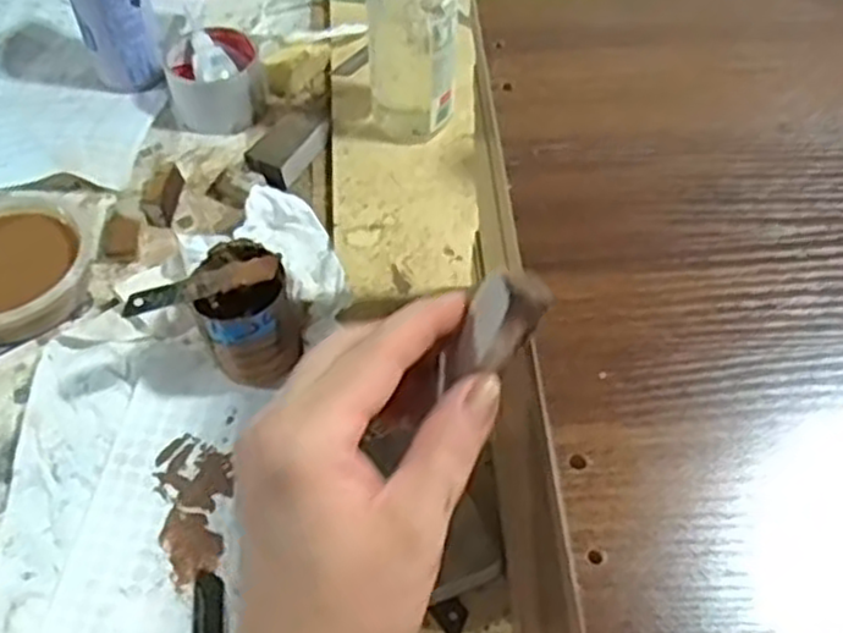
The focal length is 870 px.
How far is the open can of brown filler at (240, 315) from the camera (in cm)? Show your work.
Edge pixels: (219, 243), (275, 387)
Real size across the view ≈ 10.3 cm
Apparent size = √((275 - 219)² + (387 - 243)²) = 155 px
Depth = focal length · real size / apparent size = 870 · 10.3 / 155 = 57.8 cm
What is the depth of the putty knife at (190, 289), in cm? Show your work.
Edge pixels: (123, 307), (279, 262)
Real size across the view ≈ 10.3 cm
Apparent size = √((279 - 123)² + (307 - 262)²) = 162 px
Depth = focal length · real size / apparent size = 870 · 10.3 / 162 = 55.3 cm
